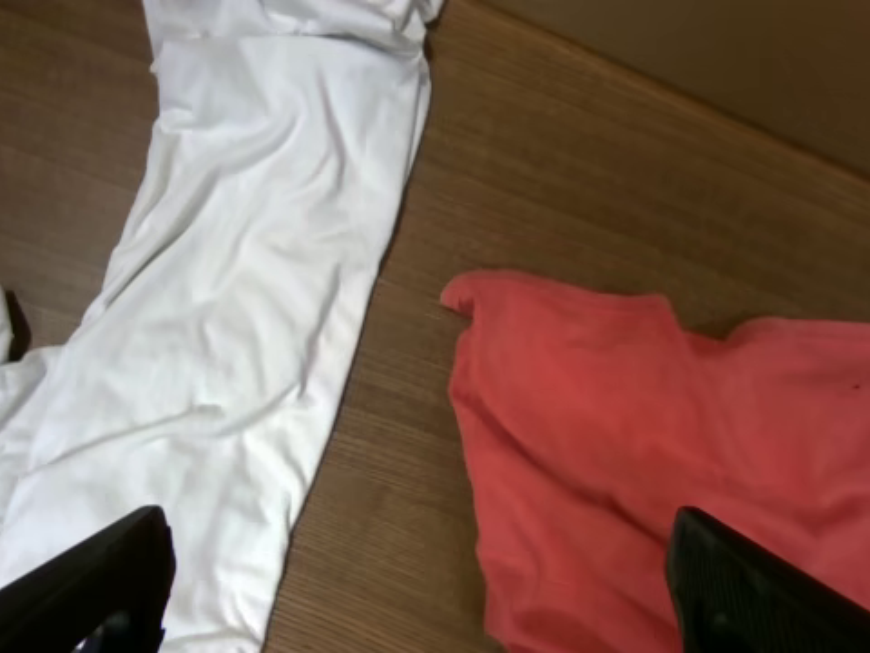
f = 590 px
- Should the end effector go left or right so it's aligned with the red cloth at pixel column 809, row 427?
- Right
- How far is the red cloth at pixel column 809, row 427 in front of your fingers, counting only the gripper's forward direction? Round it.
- Approx. 0.20 meters
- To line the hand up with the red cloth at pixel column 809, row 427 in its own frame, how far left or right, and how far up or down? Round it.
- Right by 0.22 meters, then down by 0.12 meters
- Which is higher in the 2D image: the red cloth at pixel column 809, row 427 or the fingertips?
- The red cloth at pixel column 809, row 427
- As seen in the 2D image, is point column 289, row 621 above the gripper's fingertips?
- No
